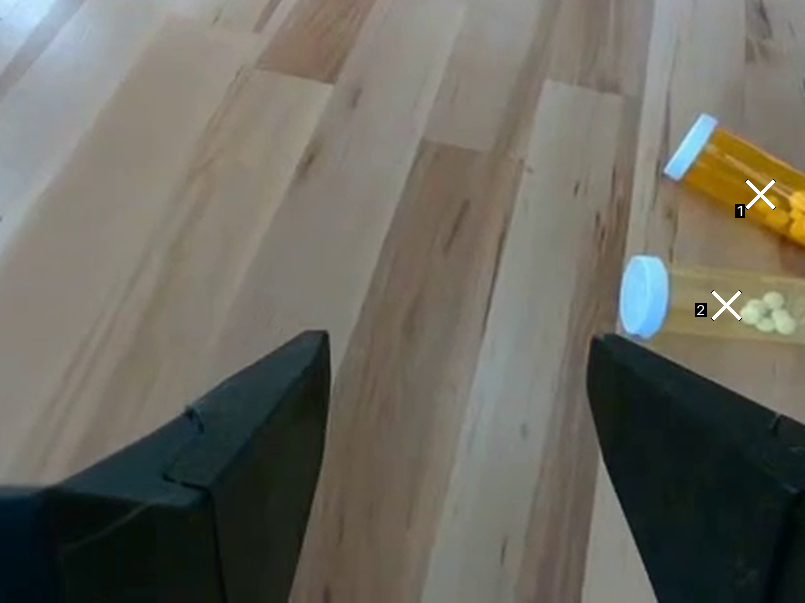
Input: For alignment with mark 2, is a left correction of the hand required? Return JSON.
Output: {"estimate": false}
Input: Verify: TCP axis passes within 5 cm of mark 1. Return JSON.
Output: {"estimate": false}
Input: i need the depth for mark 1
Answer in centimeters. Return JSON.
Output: {"estimate_cm": 24.0}
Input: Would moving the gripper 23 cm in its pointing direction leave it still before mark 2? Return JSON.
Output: {"estimate": false}
